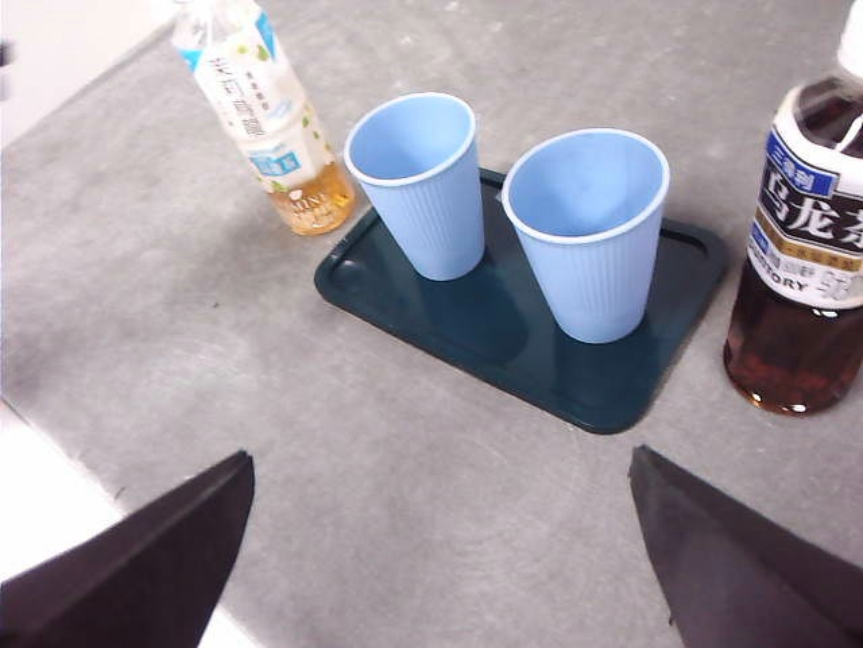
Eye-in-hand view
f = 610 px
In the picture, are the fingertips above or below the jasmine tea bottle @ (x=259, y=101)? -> below
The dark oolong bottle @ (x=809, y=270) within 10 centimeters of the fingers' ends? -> no
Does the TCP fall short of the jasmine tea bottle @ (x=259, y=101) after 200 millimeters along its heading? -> yes
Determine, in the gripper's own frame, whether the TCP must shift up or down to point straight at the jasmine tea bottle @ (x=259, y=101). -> up
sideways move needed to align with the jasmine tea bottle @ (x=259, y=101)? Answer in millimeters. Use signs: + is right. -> -125
